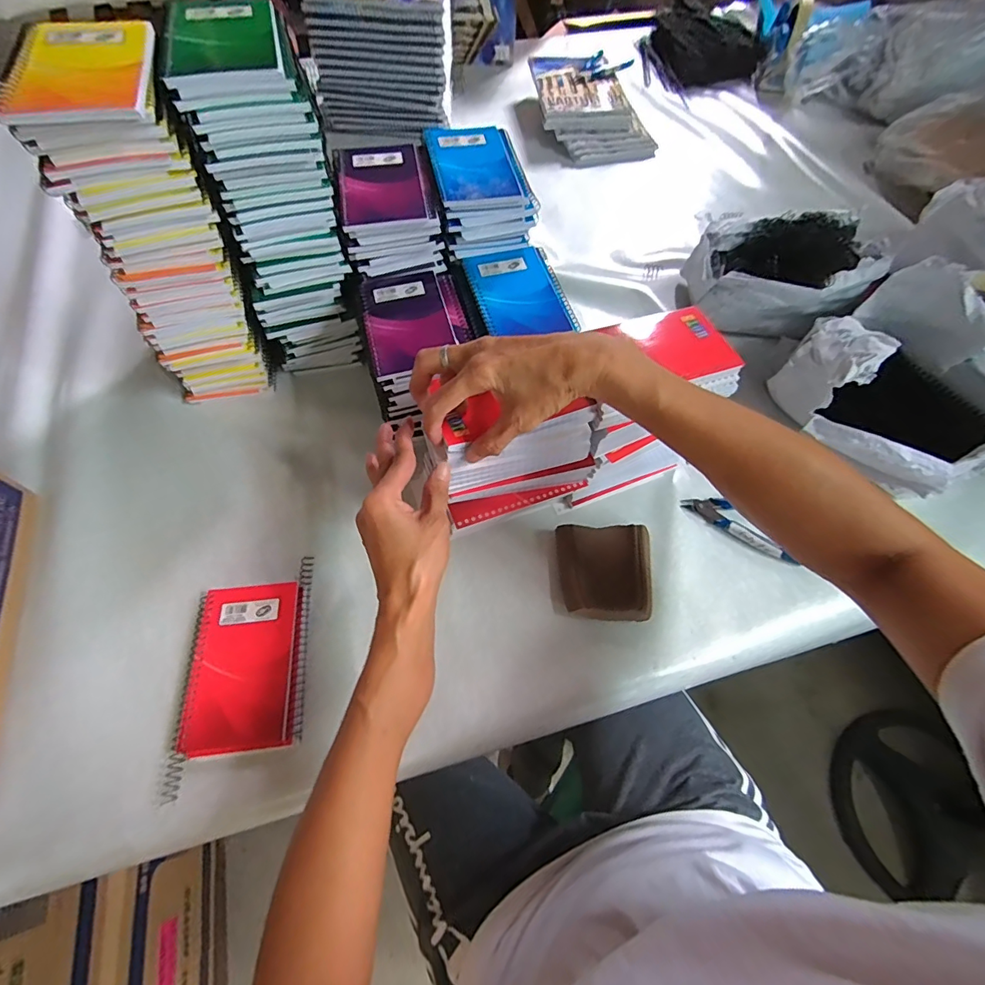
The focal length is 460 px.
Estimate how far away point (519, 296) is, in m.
0.473
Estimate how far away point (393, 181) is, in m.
0.460
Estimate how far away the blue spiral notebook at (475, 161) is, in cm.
48.1
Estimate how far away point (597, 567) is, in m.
0.430
